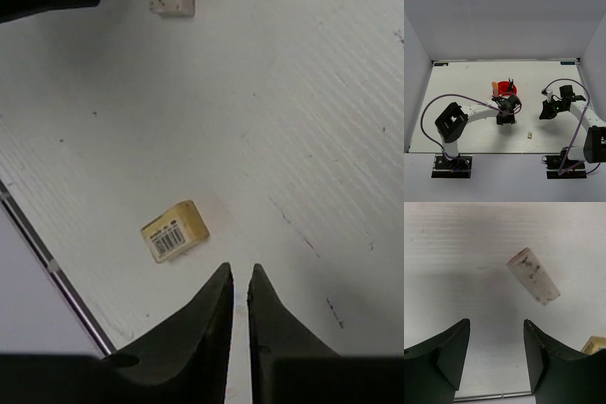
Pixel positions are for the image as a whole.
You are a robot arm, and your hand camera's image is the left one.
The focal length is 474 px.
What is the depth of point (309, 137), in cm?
21.8
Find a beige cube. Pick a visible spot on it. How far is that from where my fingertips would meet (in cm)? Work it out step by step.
Where the fingertips would meet: pixel (240, 274), depth ≈ 14.9 cm
Beige cube: pixel (172, 229), depth ≈ 25.0 cm
Ahead = object depth - fingertip depth = 25.0 - 14.9 = 10.1 cm
Right of the fingertips ≈ -4.1 cm
Down from the fingertips ≈ -1.2 cm
Distance = √(ahead² + right² + down²) = √(10.1² + (-4.1)² + (-1.2)²) = 11.0 cm
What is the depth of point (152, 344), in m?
0.085
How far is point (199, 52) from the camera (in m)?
0.237
